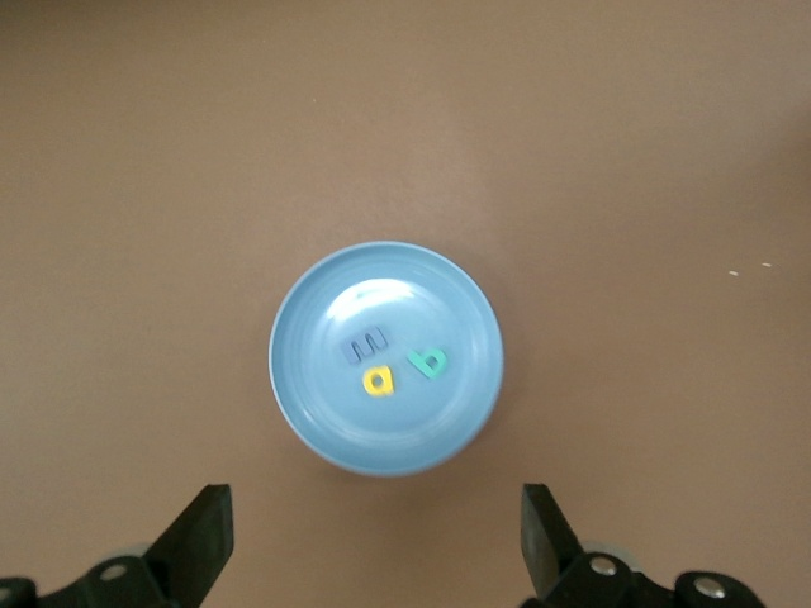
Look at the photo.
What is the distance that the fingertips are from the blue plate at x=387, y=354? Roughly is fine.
About 27 centimeters.
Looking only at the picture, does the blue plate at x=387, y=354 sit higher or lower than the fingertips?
Higher.
